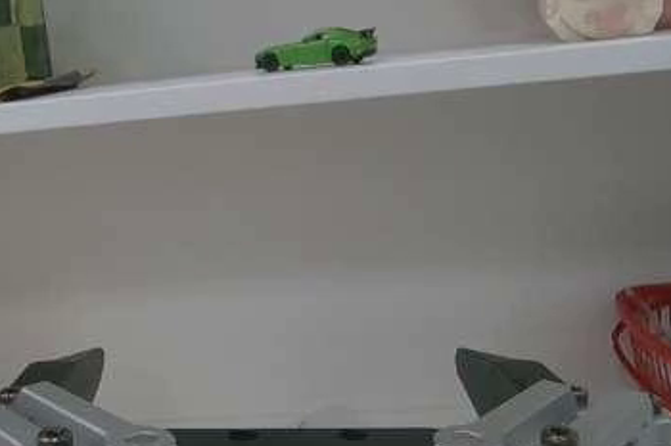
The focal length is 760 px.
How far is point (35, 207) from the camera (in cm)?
73.8
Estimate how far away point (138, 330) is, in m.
0.751
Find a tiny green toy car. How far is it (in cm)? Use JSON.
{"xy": [344, 46], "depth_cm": 48.4}
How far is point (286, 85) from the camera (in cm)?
44.7
